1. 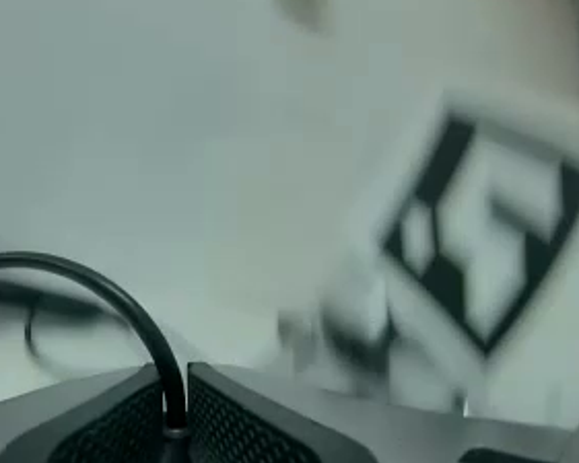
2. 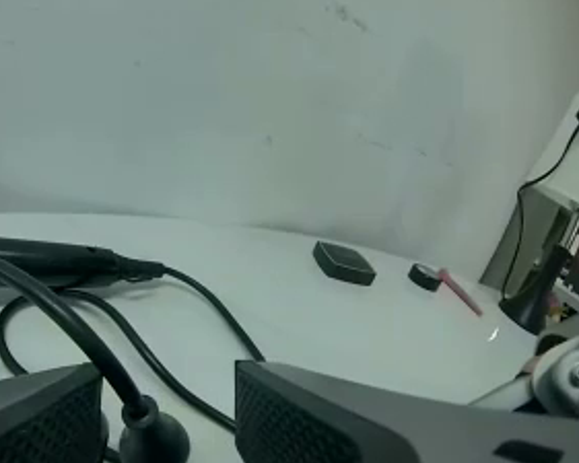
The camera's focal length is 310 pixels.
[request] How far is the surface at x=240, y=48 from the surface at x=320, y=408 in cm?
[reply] It's about 36.2 cm.
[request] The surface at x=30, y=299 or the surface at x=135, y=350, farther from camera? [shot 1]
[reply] Probably the surface at x=135, y=350.
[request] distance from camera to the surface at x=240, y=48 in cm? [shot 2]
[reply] Depth: 32.5 cm.
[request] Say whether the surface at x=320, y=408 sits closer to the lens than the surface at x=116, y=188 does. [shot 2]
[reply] Yes
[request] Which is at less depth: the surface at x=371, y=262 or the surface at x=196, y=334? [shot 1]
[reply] The surface at x=371, y=262 is nearer the lens.
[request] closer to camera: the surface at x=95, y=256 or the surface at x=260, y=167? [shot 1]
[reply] That's the surface at x=95, y=256.
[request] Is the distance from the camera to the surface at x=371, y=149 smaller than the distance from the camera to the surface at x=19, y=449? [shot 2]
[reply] No
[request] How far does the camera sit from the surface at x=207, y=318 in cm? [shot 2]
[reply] Estimated at 23.4 cm.
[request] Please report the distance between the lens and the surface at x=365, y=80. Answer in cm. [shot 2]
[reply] I'd estimate 45.3 cm.
